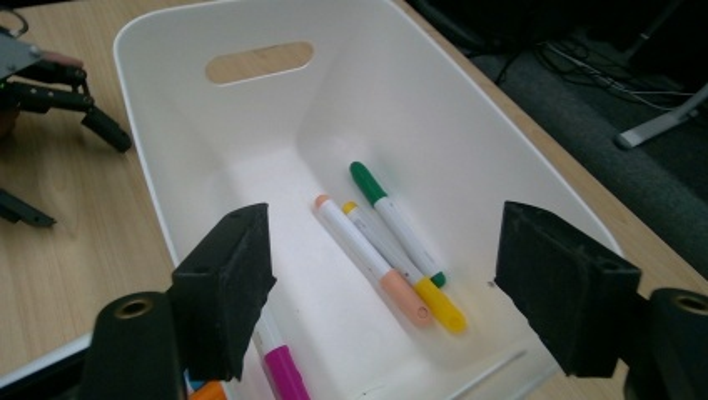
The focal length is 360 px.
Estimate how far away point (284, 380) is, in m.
0.233
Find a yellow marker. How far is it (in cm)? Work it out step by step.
Position in the image: (446, 312)
Edges: (347, 203), (462, 330)
Size in the image = sqrt((462 - 347)^2 + (330 - 203)^2) = 171 px
Actual size ≈ 13.4 cm
Depth = focal length * actual size / size in the image = 360 * 13.4 / 171 = 28.2 cm
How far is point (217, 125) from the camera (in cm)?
29.4
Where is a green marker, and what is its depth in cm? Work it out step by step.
Position in the image: (368, 184)
Edges: (353, 164), (441, 283)
Size in the image = sqrt((441 - 353)^2 + (283 - 164)^2) = 148 px
Actual size ≈ 12.9 cm
Depth = focal length * actual size / size in the image = 360 * 12.9 / 148 = 31.4 cm
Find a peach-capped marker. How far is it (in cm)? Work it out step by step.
Position in the image: (396, 287)
Edges: (318, 199), (429, 324)
Size in the image = sqrt((429 - 318)^2 + (324 - 199)^2) = 167 px
Actual size ≈ 13.3 cm
Depth = focal length * actual size / size in the image = 360 * 13.3 / 167 = 28.7 cm
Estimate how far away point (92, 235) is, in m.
0.283
